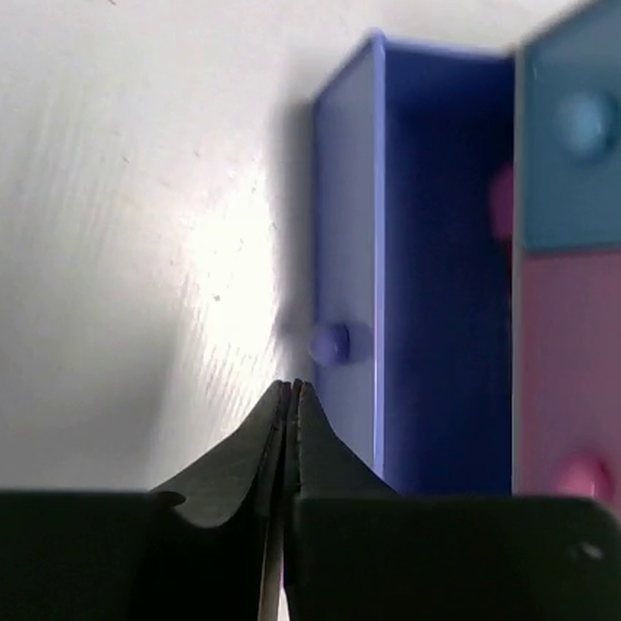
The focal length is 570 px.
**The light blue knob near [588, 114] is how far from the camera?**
about 0.176 metres

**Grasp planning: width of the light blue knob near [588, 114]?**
about 0.018 metres

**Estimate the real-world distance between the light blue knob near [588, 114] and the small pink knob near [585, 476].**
about 0.113 metres

